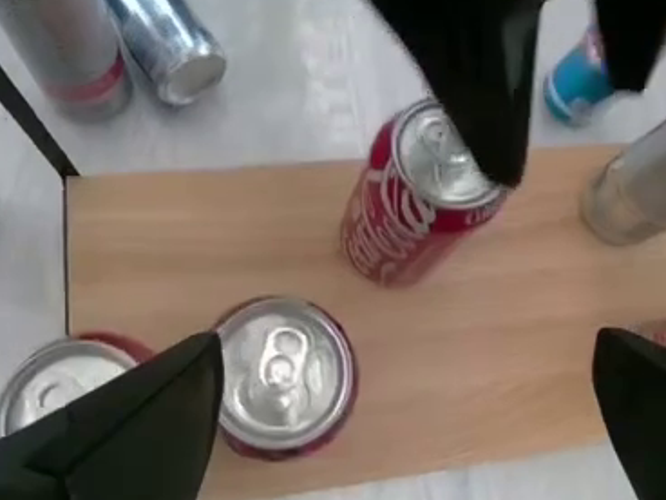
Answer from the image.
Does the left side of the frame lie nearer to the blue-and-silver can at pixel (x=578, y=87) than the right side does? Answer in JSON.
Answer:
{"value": "no"}
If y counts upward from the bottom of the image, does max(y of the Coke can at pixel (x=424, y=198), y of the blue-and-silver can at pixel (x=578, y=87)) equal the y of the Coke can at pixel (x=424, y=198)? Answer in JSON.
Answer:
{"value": "no"}
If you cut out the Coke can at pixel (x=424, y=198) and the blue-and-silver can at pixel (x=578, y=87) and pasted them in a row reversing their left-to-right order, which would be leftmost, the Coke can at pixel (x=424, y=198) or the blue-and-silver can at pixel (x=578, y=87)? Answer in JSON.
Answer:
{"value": "the blue-and-silver can"}
